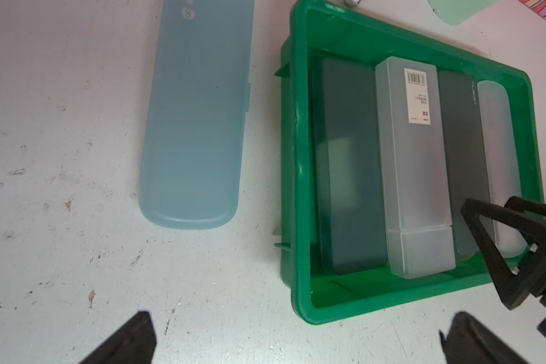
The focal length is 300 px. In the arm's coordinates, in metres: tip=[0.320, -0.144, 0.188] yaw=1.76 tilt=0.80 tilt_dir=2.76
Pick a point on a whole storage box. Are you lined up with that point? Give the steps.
Whole storage box: pixel (296, 172)
Going straight down, the gripper lands at: (194, 261)
Gap right in the picture: about 0.060 m
Gap up in the picture: about 0.065 m
Picture right, in the arm's axes = (cos(yaw), sin(yaw)) = (cos(1.76), sin(1.76)) = (-0.188, 0.982)
Picture up, in the arm's axes = (-sin(yaw), cos(yaw)) = (-0.982, -0.188)
Move = gap right * picture right + gap up * picture up = 0.060 * (-0.188, 0.982) + 0.065 * (-0.982, -0.188) = (-0.075, 0.047) m
Goal = tip + move = (0.320, -0.144) + (-0.075, 0.047) = (0.245, -0.097) m
Length of the move = sqrt((-0.075)^2 + 0.047^2) = 0.089 m
Lined up (within 0.02 m)? 0.089 >= 0.02, so no
